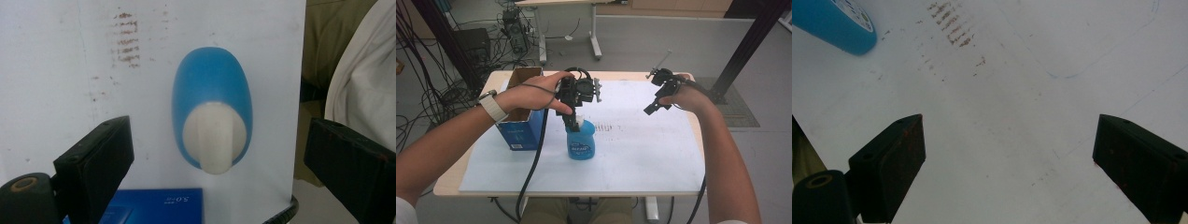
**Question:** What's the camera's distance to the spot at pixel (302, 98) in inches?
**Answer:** around 18.7 inches

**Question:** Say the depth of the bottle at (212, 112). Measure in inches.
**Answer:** around 3.9 inches

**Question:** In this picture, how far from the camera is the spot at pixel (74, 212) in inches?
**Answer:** around 2.5 inches

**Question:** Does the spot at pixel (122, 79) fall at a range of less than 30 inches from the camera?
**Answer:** yes

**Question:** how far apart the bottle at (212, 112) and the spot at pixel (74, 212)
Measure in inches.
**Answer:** around 2.6 inches

